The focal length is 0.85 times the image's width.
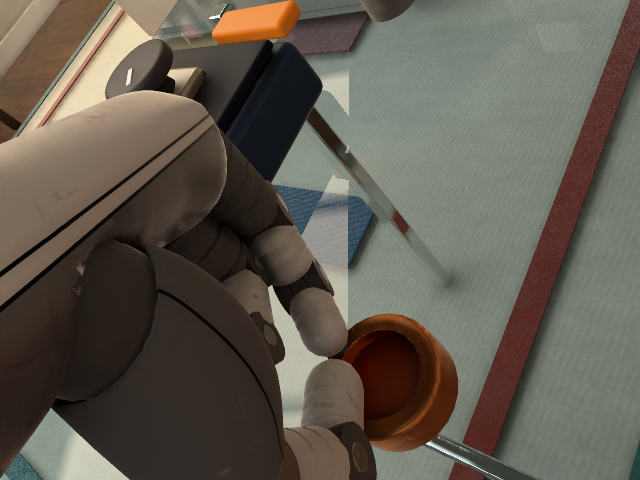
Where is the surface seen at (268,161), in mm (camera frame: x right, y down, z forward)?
(-32, -48, 333)

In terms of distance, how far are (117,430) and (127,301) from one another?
26 millimetres

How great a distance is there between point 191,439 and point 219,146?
0.085m

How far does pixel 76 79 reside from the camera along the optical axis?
9.046ft

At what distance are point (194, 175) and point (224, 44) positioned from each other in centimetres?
21.0

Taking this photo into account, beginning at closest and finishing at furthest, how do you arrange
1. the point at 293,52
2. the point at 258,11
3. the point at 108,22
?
the point at 258,11 < the point at 293,52 < the point at 108,22

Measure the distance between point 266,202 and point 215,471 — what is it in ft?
0.377

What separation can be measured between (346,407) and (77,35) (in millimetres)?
3584

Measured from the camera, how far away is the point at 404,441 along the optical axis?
205 mm

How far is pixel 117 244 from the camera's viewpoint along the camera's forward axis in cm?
10.7

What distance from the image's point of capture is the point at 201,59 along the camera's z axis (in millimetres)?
366

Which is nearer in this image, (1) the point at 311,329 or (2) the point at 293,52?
(1) the point at 311,329

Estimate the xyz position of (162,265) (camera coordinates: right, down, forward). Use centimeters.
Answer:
(-3.1, 0.5, 10.7)

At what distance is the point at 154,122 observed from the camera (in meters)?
0.135

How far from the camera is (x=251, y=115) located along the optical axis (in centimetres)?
31.9

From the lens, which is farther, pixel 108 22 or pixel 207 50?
pixel 108 22

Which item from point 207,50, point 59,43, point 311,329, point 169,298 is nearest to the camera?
point 169,298

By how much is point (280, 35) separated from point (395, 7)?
0.107m

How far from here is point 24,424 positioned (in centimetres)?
8.4

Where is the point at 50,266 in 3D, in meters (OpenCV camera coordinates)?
(-0.044, 0.004, 0.089)

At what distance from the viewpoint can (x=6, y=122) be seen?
2892mm

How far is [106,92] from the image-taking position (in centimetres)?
34.0
